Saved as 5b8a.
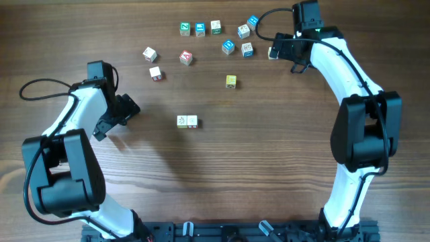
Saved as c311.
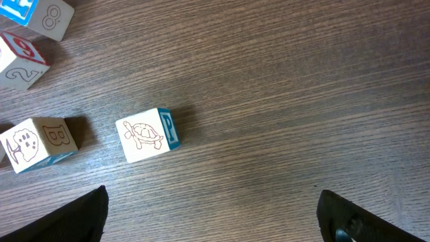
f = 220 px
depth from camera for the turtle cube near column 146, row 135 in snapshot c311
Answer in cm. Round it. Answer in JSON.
{"estimate_cm": 14}
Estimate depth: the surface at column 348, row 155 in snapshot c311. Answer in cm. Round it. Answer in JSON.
{"estimate_cm": 16}
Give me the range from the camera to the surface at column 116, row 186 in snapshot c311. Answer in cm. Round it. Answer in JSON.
{"estimate_cm": 18}
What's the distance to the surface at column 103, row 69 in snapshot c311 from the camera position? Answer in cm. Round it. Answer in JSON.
{"estimate_cm": 18}
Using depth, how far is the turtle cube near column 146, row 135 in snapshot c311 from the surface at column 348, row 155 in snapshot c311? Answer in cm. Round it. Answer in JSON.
{"estimate_cm": 14}
